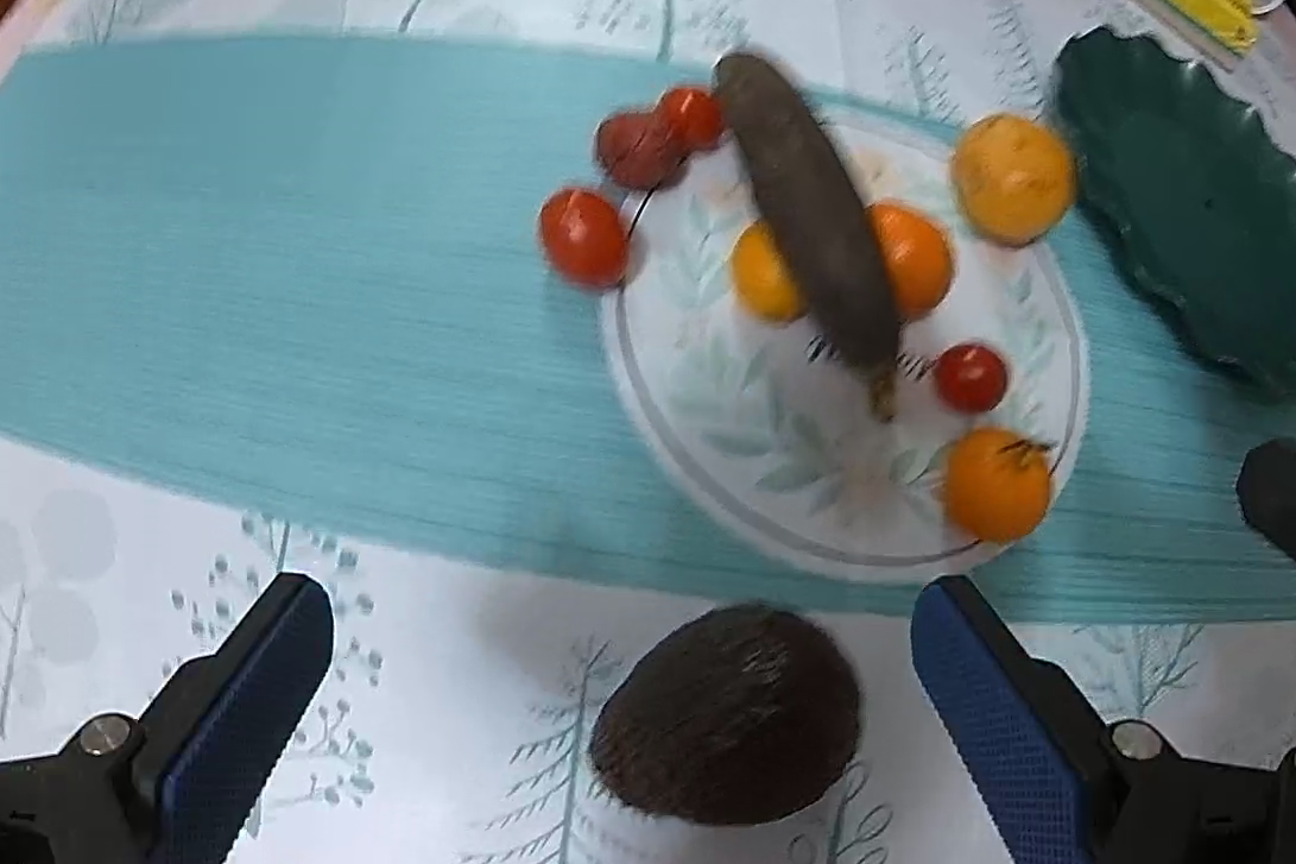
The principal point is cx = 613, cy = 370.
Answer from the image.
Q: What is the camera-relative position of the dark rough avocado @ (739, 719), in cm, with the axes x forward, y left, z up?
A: [15.6, -2.9, -7.9]
